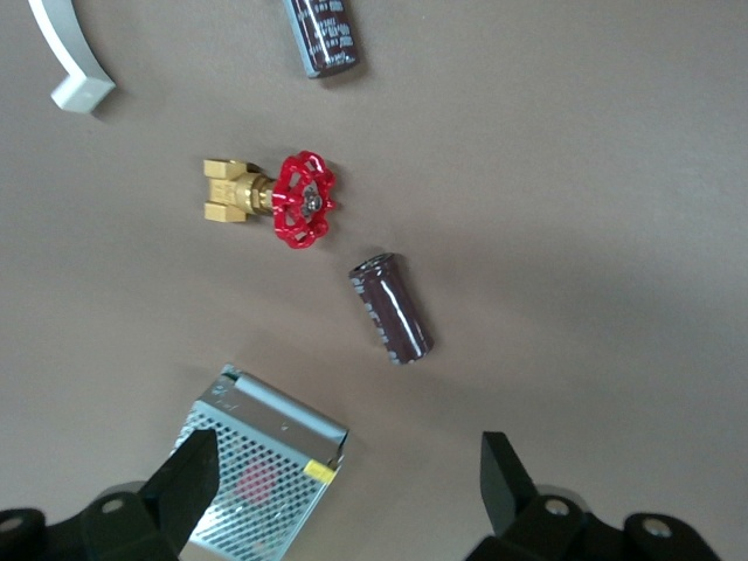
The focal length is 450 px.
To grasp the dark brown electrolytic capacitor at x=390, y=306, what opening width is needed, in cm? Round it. 3 cm
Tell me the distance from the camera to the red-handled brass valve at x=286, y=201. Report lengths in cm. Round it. 23 cm
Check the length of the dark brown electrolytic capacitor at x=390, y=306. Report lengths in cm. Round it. 7 cm
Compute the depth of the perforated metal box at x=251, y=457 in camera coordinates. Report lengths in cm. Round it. 29 cm
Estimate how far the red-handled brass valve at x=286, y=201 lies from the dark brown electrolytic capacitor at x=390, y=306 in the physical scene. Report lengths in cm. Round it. 8 cm
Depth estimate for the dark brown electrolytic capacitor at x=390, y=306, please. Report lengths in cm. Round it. 26 cm
